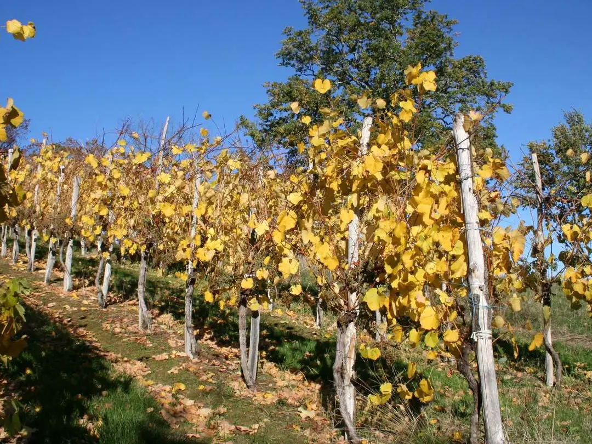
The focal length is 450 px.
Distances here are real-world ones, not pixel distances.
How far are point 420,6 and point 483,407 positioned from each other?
63.0 feet

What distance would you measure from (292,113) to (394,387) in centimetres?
1454

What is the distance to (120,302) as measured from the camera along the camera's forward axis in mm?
9433

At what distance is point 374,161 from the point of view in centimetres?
320

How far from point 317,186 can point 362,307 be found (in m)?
1.12

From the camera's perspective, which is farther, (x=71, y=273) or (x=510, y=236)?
(x=71, y=273)

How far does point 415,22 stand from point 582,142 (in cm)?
791

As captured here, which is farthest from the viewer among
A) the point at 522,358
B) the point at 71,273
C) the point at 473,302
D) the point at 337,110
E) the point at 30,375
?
the point at 71,273

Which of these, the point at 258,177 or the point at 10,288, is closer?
the point at 10,288

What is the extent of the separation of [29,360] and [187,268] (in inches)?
95.6

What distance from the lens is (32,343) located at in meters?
5.69

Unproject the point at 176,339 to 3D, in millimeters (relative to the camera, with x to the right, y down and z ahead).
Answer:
(-1959, 1922, 7366)

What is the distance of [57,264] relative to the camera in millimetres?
12815

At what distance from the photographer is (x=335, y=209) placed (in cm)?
508

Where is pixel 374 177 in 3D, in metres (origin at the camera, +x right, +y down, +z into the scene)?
(0.59, -0.34, 3.40)

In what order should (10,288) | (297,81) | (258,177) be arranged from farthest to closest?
(297,81)
(258,177)
(10,288)

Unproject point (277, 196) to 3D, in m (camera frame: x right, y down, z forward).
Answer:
(-0.20, -0.27, 4.75)

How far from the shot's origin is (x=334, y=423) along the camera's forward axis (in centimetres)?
449

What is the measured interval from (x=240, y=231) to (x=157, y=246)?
2182mm

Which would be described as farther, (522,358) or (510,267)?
(522,358)

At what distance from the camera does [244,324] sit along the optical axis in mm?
5644

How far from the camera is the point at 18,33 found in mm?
1895

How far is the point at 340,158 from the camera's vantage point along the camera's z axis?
12.1 ft
